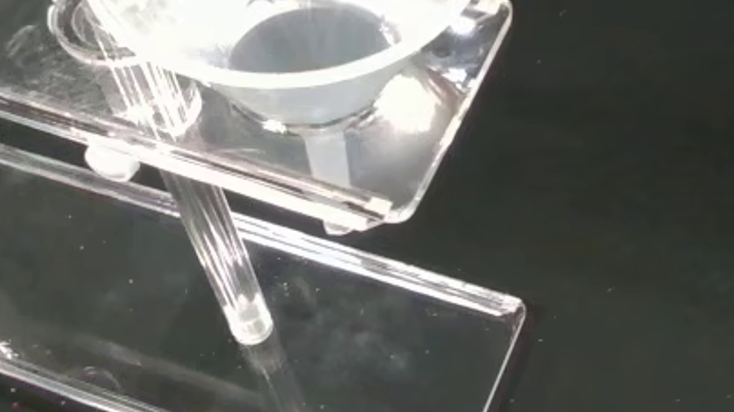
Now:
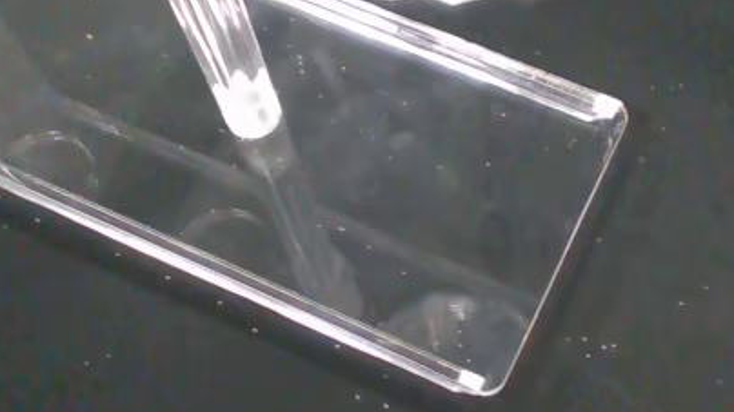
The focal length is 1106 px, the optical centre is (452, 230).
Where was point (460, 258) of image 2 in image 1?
out of view
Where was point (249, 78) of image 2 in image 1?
[249, 300]
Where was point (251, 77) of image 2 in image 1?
[250, 299]
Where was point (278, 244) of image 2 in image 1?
out of view
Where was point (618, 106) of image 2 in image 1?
[518, 302]
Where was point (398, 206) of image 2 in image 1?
[362, 386]
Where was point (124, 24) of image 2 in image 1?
[155, 271]
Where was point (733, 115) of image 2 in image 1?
[603, 303]
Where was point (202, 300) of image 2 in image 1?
out of view
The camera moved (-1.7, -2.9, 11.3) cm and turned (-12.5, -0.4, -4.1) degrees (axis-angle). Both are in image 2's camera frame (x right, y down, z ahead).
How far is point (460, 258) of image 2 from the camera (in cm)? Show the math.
Match in image 1: out of view, so can't triangulate
Estimated depth ≈ 30.5 cm
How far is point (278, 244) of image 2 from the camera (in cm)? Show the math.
Match in image 1: out of view, so can't triangulate
Estimated depth ≈ 30.9 cm
